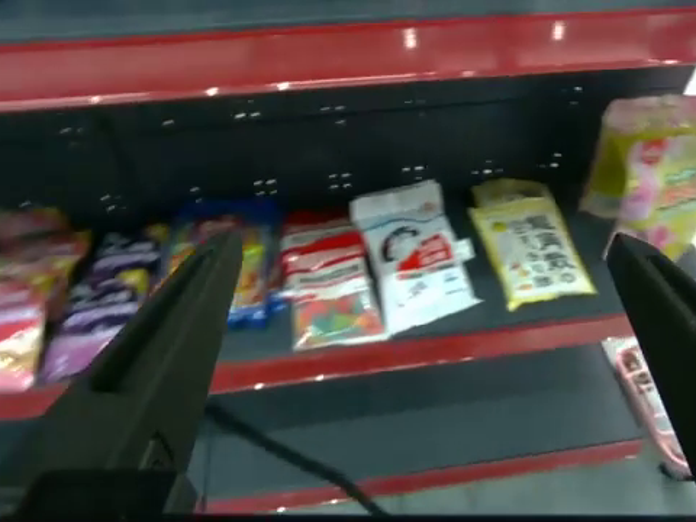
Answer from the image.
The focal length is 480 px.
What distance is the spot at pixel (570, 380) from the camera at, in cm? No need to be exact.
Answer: 99 cm
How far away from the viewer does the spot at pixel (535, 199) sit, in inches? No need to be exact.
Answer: 30 in
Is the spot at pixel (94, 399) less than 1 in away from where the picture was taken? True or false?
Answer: false
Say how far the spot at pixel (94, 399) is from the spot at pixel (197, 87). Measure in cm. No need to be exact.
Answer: 30 cm
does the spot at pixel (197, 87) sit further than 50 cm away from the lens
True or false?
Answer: false
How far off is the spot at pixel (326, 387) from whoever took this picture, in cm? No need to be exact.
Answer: 101 cm
